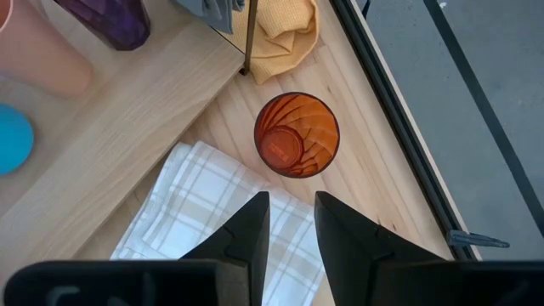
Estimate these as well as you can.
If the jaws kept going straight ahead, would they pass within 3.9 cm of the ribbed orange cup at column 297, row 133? No.
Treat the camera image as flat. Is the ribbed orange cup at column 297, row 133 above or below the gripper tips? Above.
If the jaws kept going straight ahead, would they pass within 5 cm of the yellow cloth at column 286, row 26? No.
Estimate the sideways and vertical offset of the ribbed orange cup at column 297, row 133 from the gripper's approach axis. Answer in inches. Right by 1.1 in, then down by 2.1 in.
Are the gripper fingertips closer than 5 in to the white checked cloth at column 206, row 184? No.
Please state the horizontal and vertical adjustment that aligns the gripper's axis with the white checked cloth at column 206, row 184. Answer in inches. Left by 3.6 in, then down by 4.1 in.
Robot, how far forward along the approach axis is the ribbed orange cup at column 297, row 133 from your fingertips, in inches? 11.0 in.
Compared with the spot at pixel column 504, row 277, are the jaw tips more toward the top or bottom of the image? Top.
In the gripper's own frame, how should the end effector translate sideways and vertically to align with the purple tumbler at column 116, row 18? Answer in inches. Left by 6.5 in, then up by 3.5 in.
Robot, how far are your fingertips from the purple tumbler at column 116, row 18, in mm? 282 mm.
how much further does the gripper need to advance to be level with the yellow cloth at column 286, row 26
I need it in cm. 32.3 cm.
